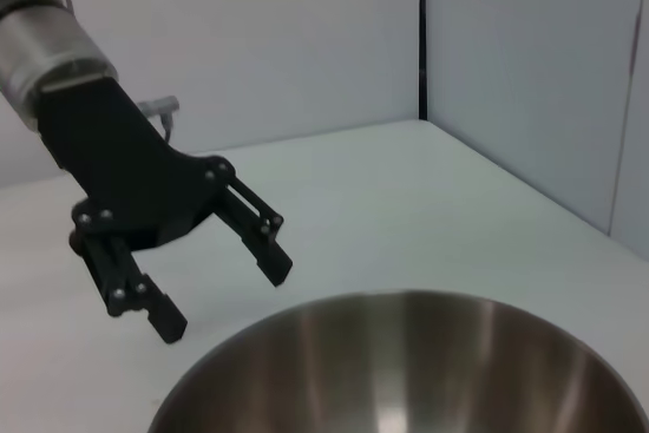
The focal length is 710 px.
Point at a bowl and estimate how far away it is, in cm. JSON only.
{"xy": [401, 353], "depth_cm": 43.4}
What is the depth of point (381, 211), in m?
0.715
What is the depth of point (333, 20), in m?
0.852
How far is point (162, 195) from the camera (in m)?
0.380
